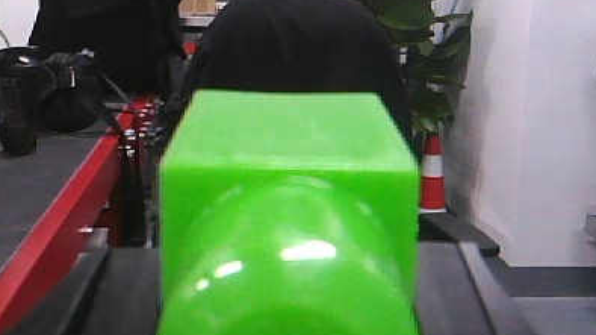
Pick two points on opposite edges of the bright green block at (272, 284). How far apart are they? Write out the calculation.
Physical size ≈ 2.9 cm
Opposite edges: (162, 284), (415, 284)
Apparent size = 415 - 162 = 253 px
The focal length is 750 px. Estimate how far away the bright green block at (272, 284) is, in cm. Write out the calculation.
Distance = focal length × physical size / apparent size = 750 × 2.9 / 253 = 8.6 cm
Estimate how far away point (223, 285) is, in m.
0.077
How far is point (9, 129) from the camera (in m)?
1.513
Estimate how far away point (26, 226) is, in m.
1.131
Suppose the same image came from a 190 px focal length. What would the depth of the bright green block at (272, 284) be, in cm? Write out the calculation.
Distance = focal length × physical size / apparent size = 190 × 2.9 / 253 = 2.2 cm
